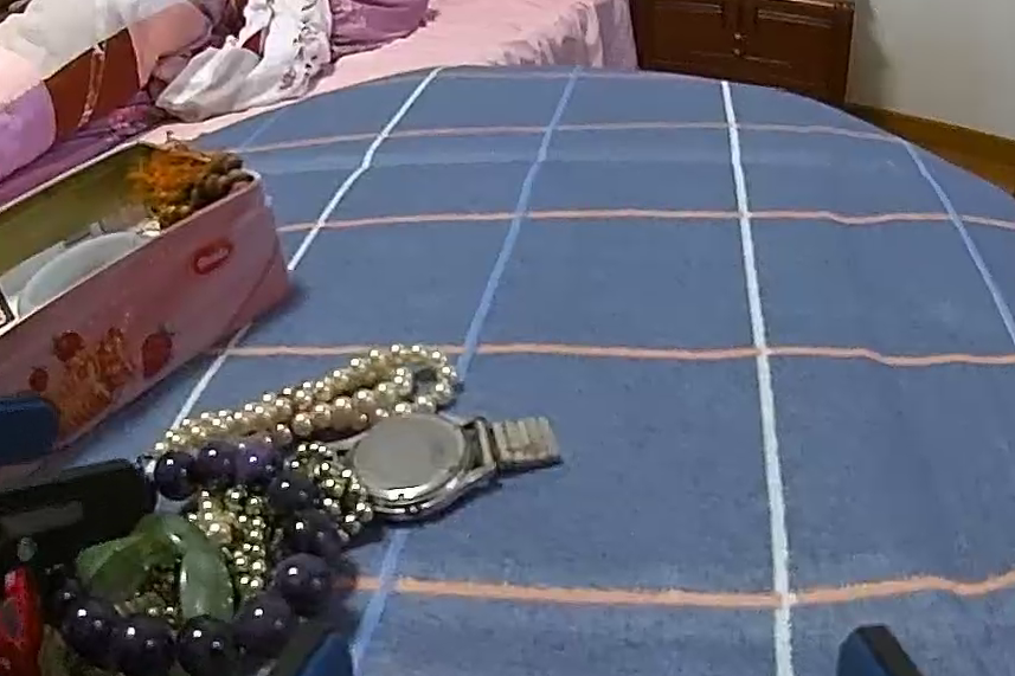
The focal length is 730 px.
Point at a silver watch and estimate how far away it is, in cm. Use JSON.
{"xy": [415, 463], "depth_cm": 18.4}
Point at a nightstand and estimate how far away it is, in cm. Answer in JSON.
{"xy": [698, 25], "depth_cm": 149.7}
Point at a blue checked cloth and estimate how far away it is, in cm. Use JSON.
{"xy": [835, 388], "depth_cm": 20.4}
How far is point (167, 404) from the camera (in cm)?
21.7
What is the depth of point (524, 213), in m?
0.289
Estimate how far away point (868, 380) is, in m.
0.205
